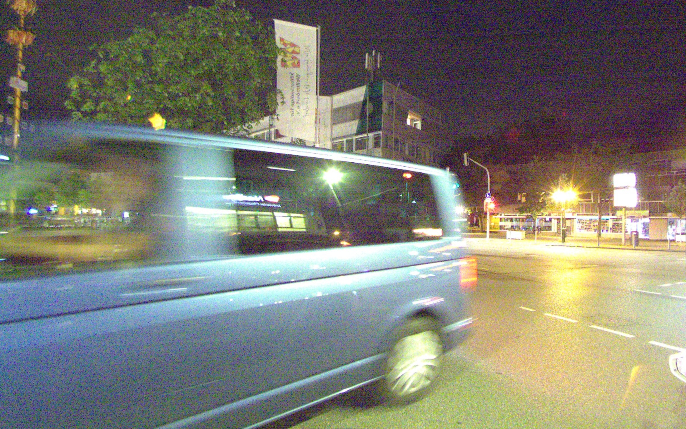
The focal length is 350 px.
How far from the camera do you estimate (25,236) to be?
134 centimetres

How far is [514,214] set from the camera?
53074 mm

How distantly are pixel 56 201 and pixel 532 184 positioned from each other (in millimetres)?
47051

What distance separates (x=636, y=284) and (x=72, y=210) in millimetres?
10647

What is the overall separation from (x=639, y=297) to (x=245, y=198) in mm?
8102

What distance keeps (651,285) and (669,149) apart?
46053mm

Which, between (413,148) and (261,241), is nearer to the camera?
(261,241)

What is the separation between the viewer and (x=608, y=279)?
29.9 feet

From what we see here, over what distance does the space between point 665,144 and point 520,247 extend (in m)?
39.3

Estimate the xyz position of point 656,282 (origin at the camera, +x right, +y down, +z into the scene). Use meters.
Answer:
(7.65, 1.54, 8.65)

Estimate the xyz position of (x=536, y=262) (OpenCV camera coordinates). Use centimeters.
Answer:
(717, 163, 1324)

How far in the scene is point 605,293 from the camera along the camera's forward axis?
7191 mm

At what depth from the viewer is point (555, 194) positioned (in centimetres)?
2895

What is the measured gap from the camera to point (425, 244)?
9.31 feet

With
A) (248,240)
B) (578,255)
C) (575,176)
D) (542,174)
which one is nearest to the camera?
(248,240)

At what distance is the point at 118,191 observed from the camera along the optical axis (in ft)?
5.40

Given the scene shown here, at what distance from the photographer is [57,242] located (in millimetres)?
1508

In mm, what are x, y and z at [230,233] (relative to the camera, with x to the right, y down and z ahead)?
(-701, 98, 2145)

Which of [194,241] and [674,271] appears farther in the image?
[674,271]

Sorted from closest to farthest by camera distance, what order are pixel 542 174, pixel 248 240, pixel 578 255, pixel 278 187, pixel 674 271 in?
pixel 248 240 → pixel 278 187 → pixel 674 271 → pixel 578 255 → pixel 542 174

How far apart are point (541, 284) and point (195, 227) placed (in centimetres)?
845

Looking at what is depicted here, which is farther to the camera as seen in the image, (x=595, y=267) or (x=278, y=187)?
(x=595, y=267)

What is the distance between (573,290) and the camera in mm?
7465
